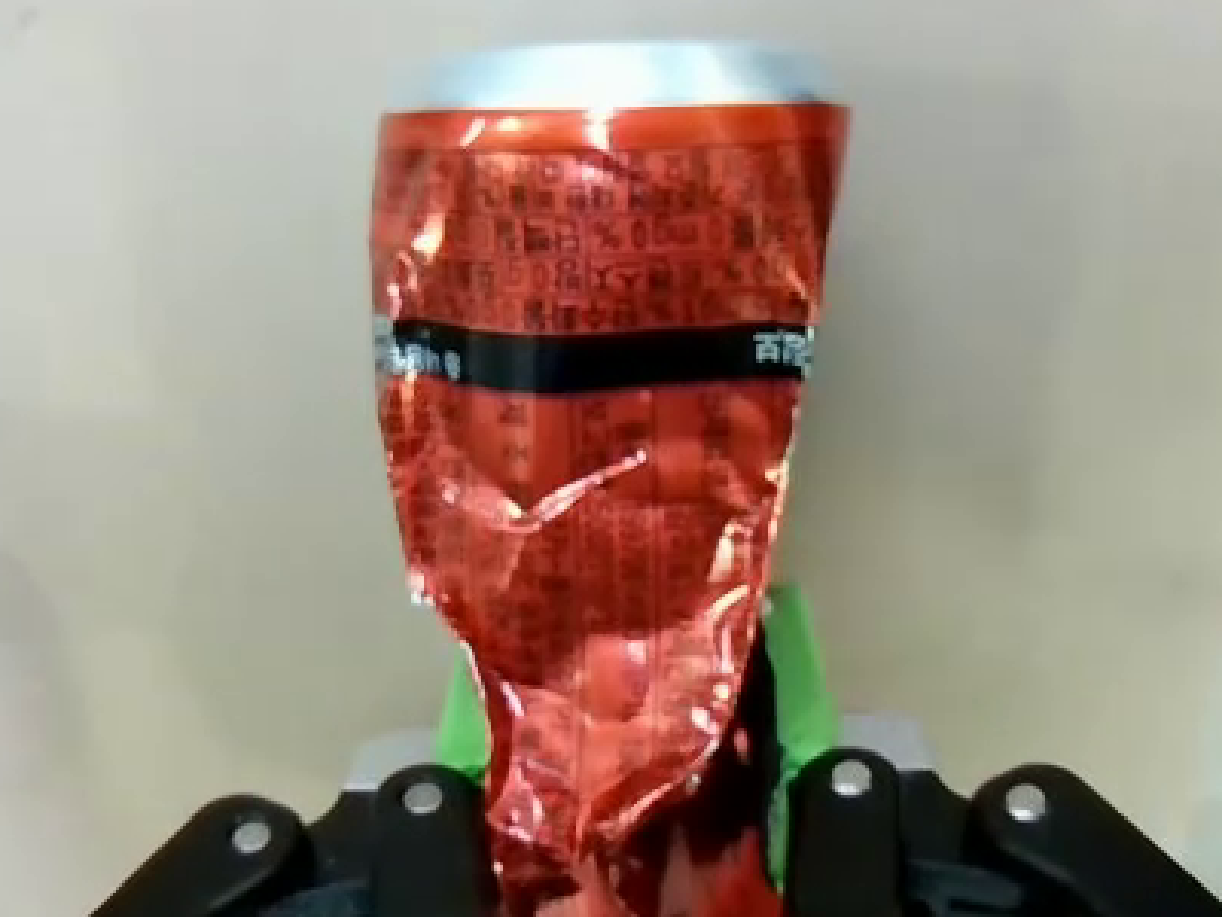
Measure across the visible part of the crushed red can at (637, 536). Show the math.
Real size ≈ 3.6 cm
Edge pixels: (398, 516), (768, 548)
Size in pixels = √((768 − 398)² + (548 − 516)²) = 371 px
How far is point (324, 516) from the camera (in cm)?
16.9
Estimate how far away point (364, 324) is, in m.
0.163
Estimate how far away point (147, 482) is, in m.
0.170
